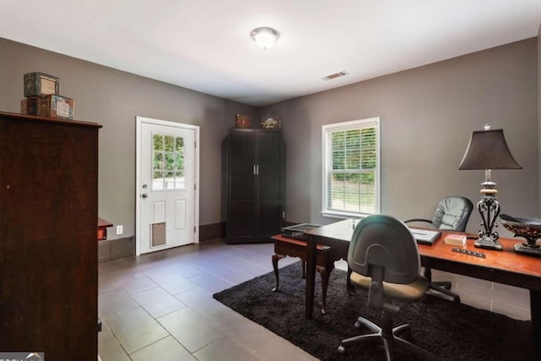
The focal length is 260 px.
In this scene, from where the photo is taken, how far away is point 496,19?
7.88 feet

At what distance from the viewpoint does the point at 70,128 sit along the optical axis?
1422 mm

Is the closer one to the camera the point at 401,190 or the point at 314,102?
the point at 401,190

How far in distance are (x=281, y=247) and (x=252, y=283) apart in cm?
62

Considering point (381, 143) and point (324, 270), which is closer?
point (324, 270)

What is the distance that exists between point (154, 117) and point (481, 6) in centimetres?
419

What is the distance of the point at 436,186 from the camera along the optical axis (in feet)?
11.0

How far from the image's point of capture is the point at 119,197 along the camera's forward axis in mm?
3777

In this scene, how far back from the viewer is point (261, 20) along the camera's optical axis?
8.23 ft

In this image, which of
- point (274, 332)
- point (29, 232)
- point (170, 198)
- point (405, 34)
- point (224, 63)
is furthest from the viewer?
point (170, 198)

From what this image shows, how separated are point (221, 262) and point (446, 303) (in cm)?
264

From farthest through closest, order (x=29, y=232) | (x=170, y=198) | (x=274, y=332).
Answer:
(x=170, y=198) > (x=274, y=332) > (x=29, y=232)

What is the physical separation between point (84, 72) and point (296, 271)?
3.77 metres

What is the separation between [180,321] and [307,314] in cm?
105

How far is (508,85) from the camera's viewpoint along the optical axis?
2.84 meters

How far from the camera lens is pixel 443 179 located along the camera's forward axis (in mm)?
3307

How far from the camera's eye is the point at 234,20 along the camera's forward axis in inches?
98.8

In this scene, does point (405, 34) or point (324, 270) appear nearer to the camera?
point (324, 270)

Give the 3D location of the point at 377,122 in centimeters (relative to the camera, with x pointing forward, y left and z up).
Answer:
(389, -165, 89)

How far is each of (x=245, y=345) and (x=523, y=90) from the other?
3.78 metres

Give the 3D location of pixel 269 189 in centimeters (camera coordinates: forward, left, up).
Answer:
(483, 1, -17)

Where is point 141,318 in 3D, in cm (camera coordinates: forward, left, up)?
(225, 108, -116)

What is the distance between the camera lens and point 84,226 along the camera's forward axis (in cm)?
147
